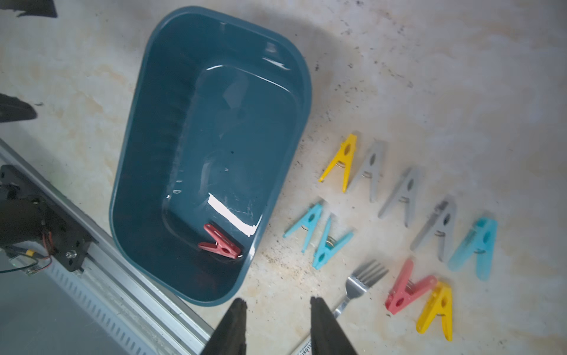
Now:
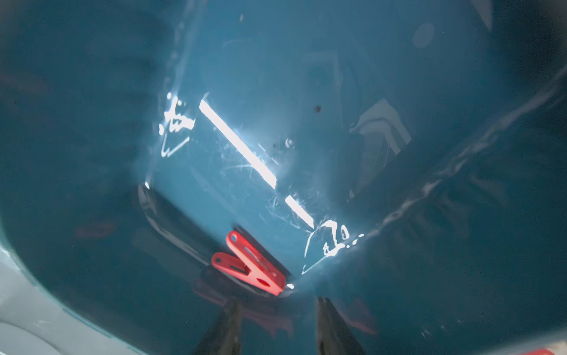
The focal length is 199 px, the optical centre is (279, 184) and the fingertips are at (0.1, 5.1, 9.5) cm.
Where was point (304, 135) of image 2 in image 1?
[231, 165]
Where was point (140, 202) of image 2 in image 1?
[162, 217]
